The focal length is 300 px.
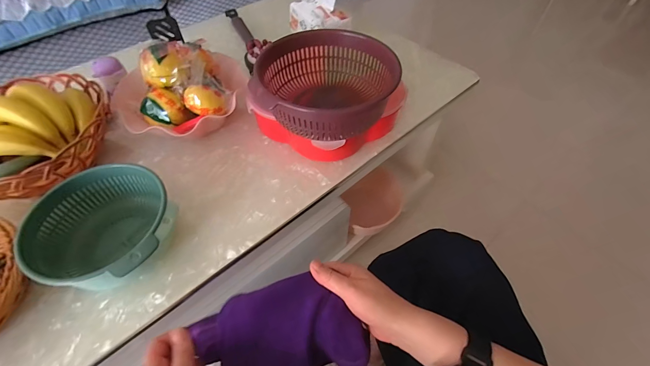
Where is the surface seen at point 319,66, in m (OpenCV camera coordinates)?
(-0.010, -0.206, 0.533)

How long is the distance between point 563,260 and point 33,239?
1.381m

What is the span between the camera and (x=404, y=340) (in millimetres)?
325

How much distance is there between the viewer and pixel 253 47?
0.628 meters

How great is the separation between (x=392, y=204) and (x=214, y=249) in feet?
1.863

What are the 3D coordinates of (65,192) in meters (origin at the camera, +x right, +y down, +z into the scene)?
(-0.346, 0.012, 0.403)

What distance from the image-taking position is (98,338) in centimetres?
35.5

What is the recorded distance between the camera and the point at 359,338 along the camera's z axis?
337 mm

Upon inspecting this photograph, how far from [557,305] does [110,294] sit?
1.329 metres

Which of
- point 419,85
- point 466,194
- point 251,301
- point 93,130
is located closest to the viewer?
point 251,301

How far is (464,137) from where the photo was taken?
0.950m

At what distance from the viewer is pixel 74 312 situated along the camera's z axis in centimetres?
37.1

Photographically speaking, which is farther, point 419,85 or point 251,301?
point 419,85

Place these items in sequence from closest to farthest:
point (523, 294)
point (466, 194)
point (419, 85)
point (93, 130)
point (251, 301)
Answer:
point (251, 301), point (93, 130), point (419, 85), point (466, 194), point (523, 294)

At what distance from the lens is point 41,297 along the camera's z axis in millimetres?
386

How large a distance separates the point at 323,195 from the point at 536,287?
3.522 ft

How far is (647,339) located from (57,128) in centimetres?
153.1

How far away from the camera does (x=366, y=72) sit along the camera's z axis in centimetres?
51.4

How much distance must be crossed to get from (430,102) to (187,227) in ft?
1.633

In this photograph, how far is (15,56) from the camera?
1140mm

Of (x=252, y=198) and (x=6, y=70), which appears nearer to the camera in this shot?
(x=252, y=198)

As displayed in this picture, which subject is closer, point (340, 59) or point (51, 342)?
point (51, 342)

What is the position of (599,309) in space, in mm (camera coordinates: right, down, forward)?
(906, 416, 997)
